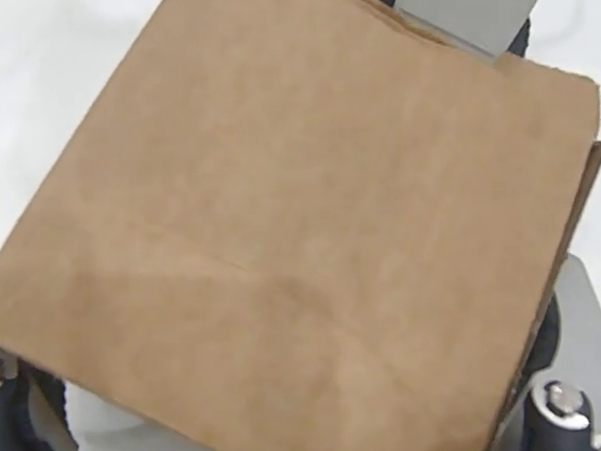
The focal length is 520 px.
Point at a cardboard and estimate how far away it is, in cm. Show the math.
Pixel: (299, 233)
Edge pixels: (78, 127), (534, 327)
Apparent size = √((534 - 78)² + (327 - 127)²) = 498 px
Actual size ≈ 8.9 cm
Distance from the camera = focal length × actual size / apparent size = 520 × 8.9 / 498 = 9.3 cm
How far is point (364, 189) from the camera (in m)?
0.095
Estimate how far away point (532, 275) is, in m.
0.096
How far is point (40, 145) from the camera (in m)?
0.168
